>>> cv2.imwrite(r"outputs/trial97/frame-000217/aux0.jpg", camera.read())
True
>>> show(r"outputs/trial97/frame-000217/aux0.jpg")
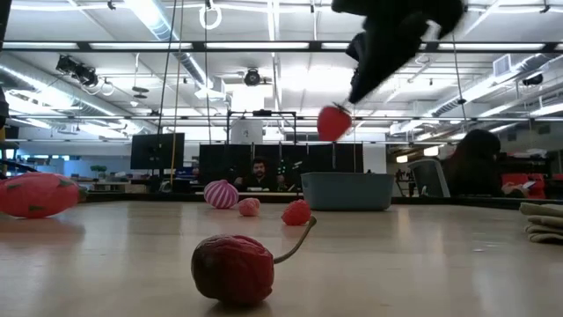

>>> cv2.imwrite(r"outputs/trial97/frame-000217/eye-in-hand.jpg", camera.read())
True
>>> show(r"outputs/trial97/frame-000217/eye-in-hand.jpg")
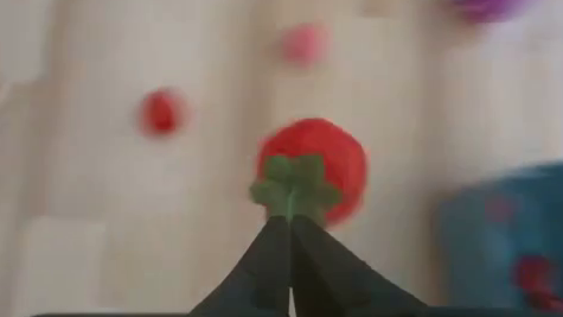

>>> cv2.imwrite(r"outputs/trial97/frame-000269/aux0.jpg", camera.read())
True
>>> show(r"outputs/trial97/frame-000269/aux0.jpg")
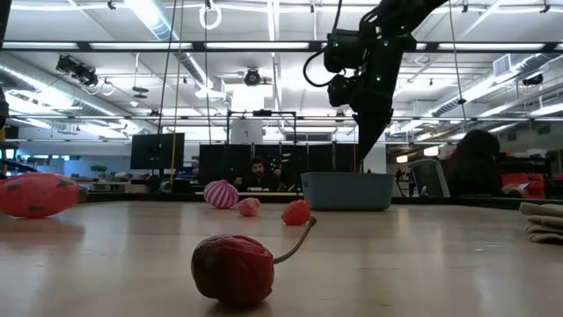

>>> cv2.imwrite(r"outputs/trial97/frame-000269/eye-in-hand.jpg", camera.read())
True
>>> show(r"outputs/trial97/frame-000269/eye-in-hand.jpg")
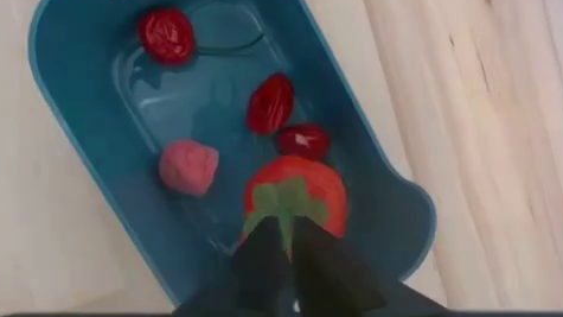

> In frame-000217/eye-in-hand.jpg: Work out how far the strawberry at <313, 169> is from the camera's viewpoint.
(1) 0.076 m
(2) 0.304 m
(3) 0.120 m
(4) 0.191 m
3
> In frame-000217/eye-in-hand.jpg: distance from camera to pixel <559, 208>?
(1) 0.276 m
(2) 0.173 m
1
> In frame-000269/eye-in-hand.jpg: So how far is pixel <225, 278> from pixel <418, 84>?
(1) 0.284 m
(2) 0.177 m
2
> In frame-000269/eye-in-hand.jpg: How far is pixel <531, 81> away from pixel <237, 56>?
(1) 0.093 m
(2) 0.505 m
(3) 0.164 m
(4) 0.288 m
3
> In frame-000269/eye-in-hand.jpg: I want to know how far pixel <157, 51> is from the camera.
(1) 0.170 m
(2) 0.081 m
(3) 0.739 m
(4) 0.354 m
1
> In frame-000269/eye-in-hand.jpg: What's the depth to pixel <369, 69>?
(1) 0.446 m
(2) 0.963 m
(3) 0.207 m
3
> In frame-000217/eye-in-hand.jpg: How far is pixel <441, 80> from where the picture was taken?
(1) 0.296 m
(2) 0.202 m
1
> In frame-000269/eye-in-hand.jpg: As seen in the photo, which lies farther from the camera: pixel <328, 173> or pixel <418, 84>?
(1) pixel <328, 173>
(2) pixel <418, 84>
2
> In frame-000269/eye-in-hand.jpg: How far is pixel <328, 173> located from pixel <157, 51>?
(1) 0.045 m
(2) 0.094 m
2
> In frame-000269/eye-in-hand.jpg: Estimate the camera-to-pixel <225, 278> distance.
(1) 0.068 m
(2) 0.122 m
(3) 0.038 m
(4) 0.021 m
1
